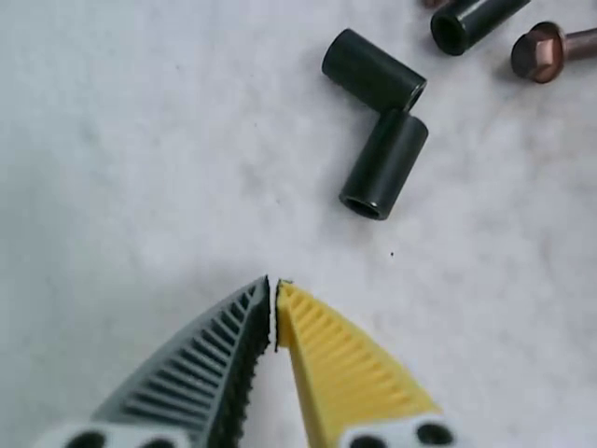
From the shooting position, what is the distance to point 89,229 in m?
0.153

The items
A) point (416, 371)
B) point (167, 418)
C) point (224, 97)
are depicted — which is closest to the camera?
point (167, 418)

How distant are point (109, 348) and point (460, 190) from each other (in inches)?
5.21

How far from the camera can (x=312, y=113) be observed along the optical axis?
0.520 ft

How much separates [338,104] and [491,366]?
0.105 m

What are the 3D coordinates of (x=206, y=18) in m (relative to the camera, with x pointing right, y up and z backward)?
(-0.038, 0.083, -0.170)

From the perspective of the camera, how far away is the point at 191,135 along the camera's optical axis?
159 millimetres

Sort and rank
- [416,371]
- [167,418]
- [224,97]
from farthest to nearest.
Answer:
[224,97] → [416,371] → [167,418]

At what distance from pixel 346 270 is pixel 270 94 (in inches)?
2.86

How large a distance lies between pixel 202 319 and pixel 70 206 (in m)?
0.082

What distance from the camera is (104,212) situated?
0.154 metres

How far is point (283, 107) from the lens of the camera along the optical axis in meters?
0.160

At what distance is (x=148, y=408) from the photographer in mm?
81

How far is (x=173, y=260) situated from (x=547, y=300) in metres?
0.127

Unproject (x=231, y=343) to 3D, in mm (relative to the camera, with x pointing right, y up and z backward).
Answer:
(-17, -29, -102)

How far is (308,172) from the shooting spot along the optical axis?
0.153m

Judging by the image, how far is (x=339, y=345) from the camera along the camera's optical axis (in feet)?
0.332

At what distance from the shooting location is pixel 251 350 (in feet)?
0.346

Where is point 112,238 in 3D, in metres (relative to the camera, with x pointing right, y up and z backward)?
(-0.067, -0.005, -0.152)

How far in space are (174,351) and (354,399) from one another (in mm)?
41

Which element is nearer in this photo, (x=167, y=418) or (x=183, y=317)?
(x=167, y=418)

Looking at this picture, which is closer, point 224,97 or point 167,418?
point 167,418

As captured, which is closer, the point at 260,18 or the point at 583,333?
the point at 583,333
